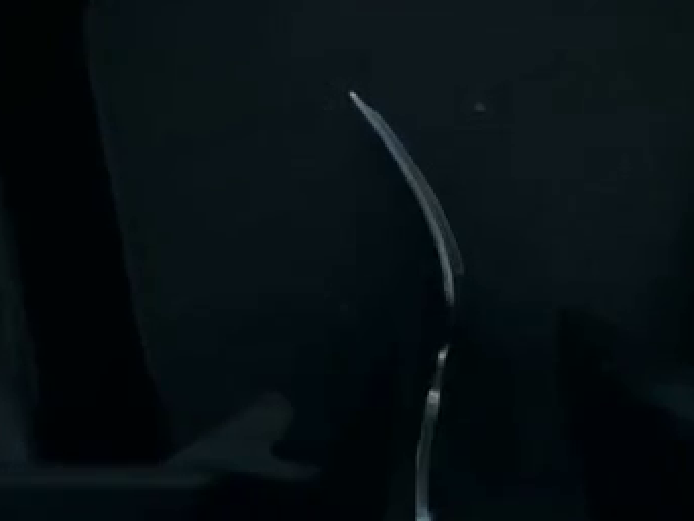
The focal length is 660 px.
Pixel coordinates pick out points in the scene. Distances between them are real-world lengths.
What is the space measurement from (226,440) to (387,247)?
79 mm

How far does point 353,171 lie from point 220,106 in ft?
0.103

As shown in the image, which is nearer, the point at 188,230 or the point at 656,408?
the point at 656,408

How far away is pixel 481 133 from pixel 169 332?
0.254 ft

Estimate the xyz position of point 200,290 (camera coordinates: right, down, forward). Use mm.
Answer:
(-30, 6, 143)

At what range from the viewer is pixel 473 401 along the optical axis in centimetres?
13.8

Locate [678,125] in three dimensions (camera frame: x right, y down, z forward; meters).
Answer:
(0.071, -0.029, 0.133)

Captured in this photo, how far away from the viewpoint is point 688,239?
13.3cm

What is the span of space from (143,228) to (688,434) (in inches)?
4.47

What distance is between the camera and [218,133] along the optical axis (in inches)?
5.63

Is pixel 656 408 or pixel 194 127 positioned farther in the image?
pixel 194 127

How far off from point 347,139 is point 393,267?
0.029 metres

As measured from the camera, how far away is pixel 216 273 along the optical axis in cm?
14.3

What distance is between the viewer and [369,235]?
5.51 inches

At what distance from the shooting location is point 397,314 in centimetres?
13.9

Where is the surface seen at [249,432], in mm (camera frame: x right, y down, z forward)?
(-9, 17, 67)

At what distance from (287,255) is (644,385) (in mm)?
84

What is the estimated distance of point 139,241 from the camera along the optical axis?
5.65 inches

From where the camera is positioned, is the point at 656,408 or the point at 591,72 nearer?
the point at 656,408

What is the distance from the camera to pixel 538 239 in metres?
0.136

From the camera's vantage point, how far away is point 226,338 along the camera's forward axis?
142 mm
